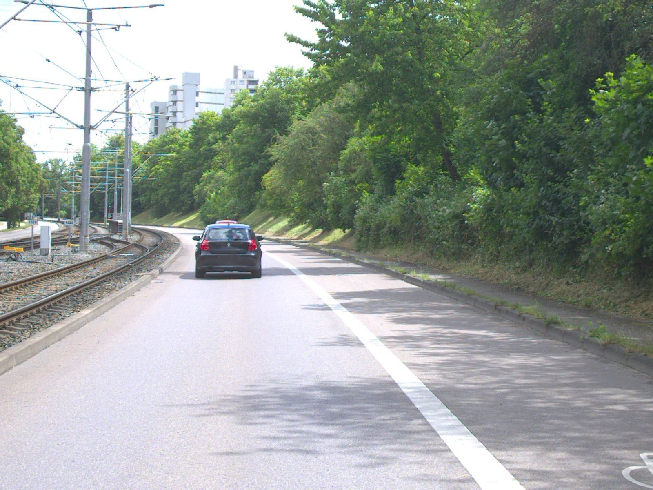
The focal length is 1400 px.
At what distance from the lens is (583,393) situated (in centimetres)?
1272

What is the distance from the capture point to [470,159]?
133ft

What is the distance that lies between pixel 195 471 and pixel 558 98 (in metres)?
20.2

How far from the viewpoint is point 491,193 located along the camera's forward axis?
33.7 m

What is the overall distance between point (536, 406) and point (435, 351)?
4744 millimetres

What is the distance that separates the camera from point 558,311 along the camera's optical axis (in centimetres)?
2169

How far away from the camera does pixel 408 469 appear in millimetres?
8777

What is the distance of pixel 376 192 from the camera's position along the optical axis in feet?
212

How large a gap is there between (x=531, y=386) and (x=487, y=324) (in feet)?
25.8

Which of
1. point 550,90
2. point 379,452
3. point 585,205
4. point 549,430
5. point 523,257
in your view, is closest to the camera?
point 379,452

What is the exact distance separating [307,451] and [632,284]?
567 inches

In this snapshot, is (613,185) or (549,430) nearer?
(549,430)

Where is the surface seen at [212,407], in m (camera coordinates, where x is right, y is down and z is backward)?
(-0.94, 1.33, -11.53)

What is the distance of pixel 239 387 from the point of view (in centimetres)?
1291

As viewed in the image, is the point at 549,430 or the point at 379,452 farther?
the point at 549,430

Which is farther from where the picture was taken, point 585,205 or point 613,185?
point 585,205

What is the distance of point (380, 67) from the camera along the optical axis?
40.6 m

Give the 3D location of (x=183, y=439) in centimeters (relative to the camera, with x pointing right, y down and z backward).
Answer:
(-100, 135, -981)

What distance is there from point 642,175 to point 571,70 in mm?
4132

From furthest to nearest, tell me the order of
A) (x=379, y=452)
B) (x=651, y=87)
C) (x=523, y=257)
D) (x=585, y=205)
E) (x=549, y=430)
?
(x=523, y=257) > (x=585, y=205) > (x=651, y=87) > (x=549, y=430) > (x=379, y=452)

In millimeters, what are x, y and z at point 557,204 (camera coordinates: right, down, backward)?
(4244, -732, -25803)

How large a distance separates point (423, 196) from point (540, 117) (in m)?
19.4

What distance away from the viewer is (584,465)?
8948 millimetres
